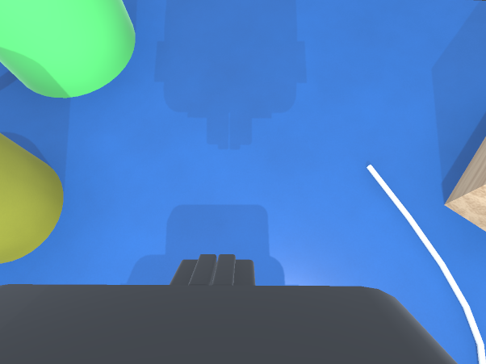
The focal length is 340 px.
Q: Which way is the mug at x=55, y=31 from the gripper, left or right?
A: Left.
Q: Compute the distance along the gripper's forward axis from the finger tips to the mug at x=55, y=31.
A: 6.9 cm.
